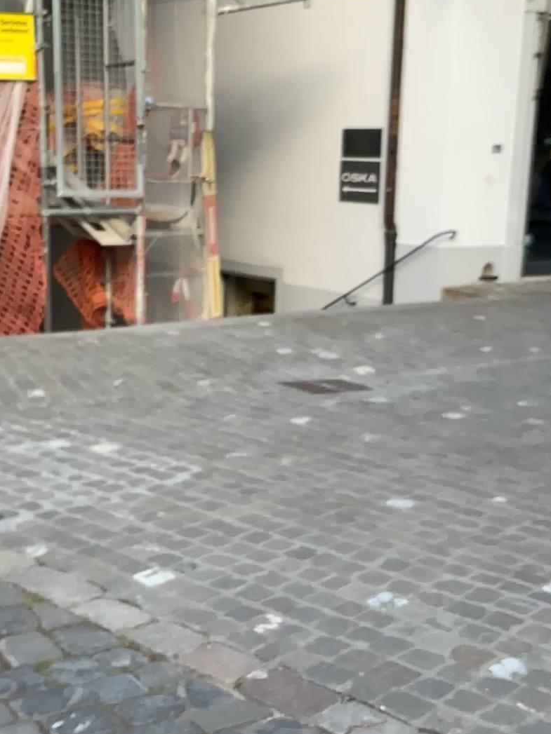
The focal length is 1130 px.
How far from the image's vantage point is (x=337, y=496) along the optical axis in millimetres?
4063

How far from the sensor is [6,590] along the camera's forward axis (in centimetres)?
316

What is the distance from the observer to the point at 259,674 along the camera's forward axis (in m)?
2.69

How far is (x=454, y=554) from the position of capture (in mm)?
3484

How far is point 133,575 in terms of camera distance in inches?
130

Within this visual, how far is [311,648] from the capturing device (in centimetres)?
283

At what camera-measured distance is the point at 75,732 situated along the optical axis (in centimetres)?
240

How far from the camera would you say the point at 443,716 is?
8.18 ft
